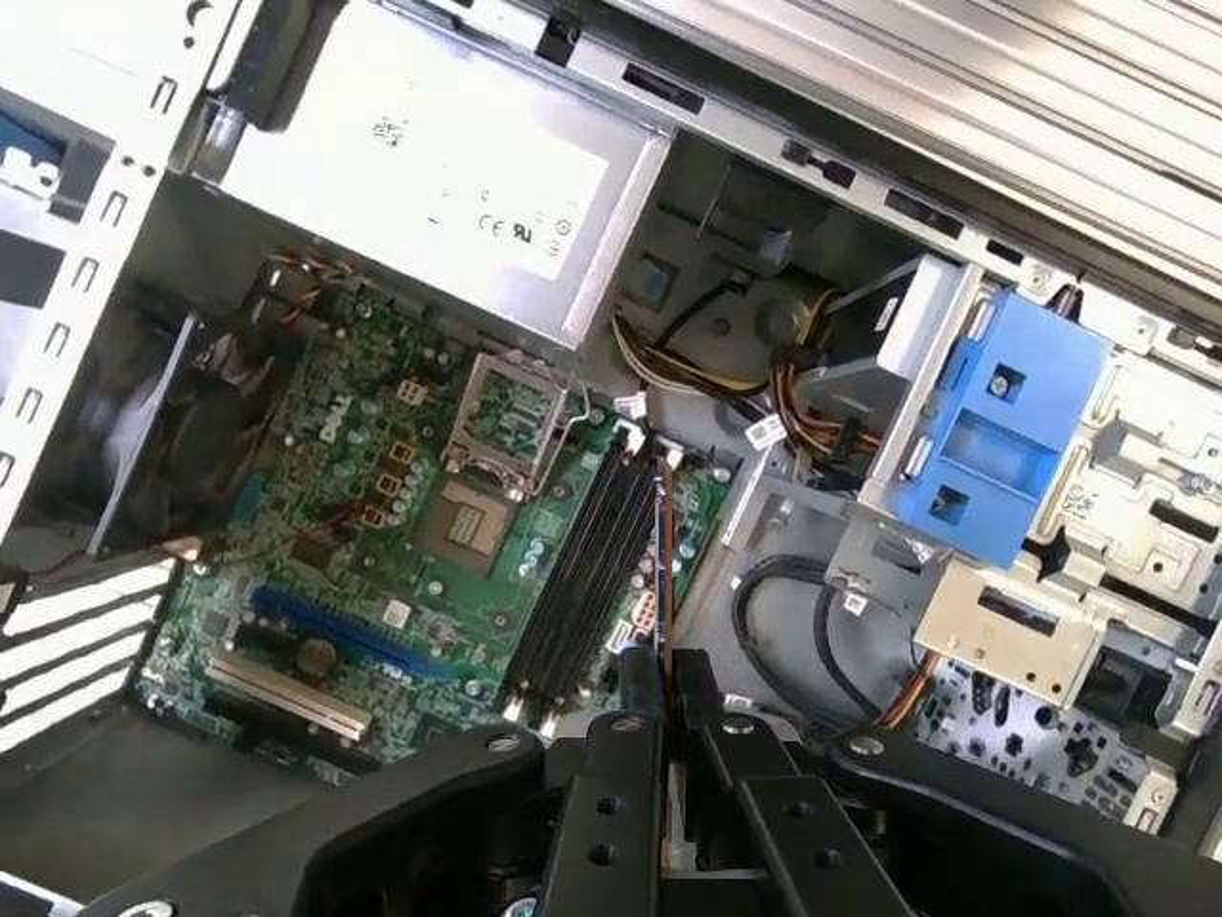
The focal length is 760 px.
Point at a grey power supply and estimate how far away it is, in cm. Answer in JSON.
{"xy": [440, 172], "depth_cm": 24.5}
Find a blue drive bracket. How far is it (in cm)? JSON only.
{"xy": [1005, 432], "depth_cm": 24.5}
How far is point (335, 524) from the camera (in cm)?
39.1
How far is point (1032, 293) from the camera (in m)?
0.243
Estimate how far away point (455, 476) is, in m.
0.391
